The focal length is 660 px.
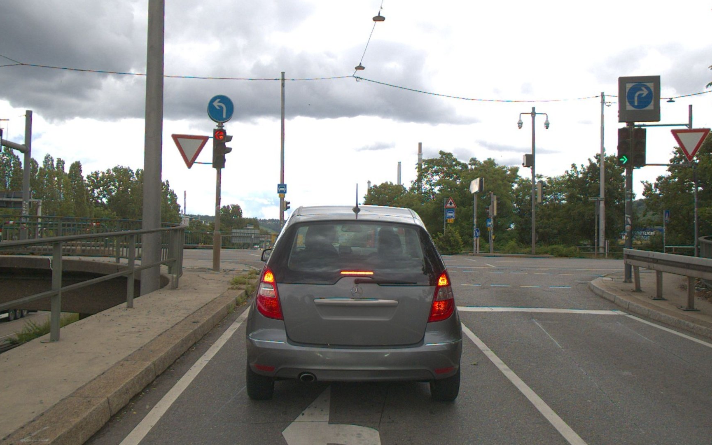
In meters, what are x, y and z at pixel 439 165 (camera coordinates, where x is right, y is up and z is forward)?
(9.18, 6.01, 72.87)

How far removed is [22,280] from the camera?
17790 mm

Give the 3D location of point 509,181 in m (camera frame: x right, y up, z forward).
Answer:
(13.44, 3.42, 58.03)

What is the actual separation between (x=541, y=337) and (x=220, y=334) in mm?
4087

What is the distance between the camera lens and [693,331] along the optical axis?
9.24m

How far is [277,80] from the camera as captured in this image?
152 feet

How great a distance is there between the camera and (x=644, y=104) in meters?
15.2

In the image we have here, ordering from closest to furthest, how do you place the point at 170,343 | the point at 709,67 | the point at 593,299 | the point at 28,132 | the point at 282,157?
the point at 170,343
the point at 593,299
the point at 709,67
the point at 28,132
the point at 282,157

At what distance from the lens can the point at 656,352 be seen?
7728mm

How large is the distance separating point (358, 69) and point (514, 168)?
29.3 m

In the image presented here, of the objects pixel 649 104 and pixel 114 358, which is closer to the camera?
pixel 114 358

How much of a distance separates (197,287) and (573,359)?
6.90 metres

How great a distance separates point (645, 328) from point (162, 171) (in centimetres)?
814

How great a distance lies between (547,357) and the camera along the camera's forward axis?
24.0 feet

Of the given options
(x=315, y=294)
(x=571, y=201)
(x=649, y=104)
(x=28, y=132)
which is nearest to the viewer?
(x=315, y=294)

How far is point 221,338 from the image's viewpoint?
794 centimetres

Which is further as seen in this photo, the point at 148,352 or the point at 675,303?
the point at 675,303

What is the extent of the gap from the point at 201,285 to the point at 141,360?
6.36 m

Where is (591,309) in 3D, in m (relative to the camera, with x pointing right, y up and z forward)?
(4.02, -1.42, 11.34)

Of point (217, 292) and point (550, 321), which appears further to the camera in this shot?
point (217, 292)

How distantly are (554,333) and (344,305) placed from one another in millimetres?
4757

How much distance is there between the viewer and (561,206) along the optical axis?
53.4m

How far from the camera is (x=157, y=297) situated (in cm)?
1034
